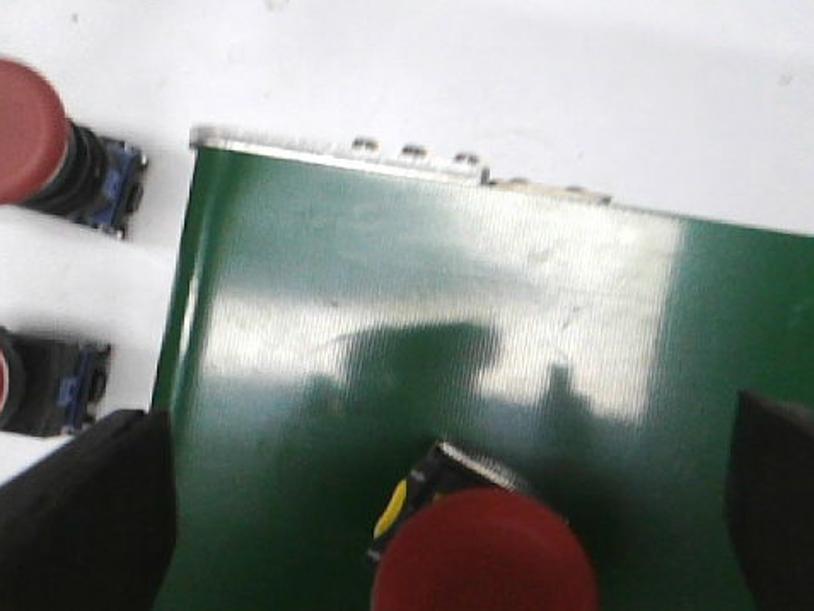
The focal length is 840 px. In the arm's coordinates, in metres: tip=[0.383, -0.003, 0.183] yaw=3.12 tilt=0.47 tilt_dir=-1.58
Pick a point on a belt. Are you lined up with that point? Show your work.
Belt: at (587, 340)
Spot straight below the gripper: (438, 444)
Gap right in the picture ≈ 0.038 m
Gap up in the picture ≈ 0.028 m
Picture right, in the arm's axes = (cos(yaw), sin(yaw)) = (cos(3.12), sin(3.12)) = (-1.000, 0.022)
Picture up, in the arm's axes = (-sin(yaw), cos(yaw)) = (-0.022, -1.000)
Move = gap right × picture right + gap up × picture up = 0.038 × (-1.000, 0.022) + 0.028 × (-0.022, -1.000) = (-0.039, -0.027) m
New position = tip + move = (0.383, -0.003) + (-0.039, -0.027) = (0.344, -0.030) m
Length of the move = √((-0.039)² + (-0.027)²) = 0.047 m
Lined up (within 0.02 m)? 0.047 ≥ 0.02, so no
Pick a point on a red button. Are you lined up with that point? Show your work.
Red button: at (485, 599)
Spot straight below the gripper: (438, 444)
Gap right in the picture ≈ 0.007 m
Gap up in the picture ≈ -0.020 m
Picture right, in the arm's axes = (cos(yaw), sin(yaw)) = (cos(3.12), sin(3.12)) = (-1.000, 0.022)
Picture up, in the arm's axes = (-sin(yaw), cos(yaw)) = (-0.022, -1.000)
Move = gap right × picture right + gap up × picture up = 0.007 × (-1.000, 0.022) + (-0.020) × (-0.022, -1.000) = (-0.007, 0.020) m
New position = tip + move = (0.383, -0.003) + (-0.007, 0.020) = (0.376, 0.017) m
Length of the move = √((-0.007)² + 0.020²) = 0.021 m
Lined up (within 0.02 m)? 0.021 ≥ 0.02, so no
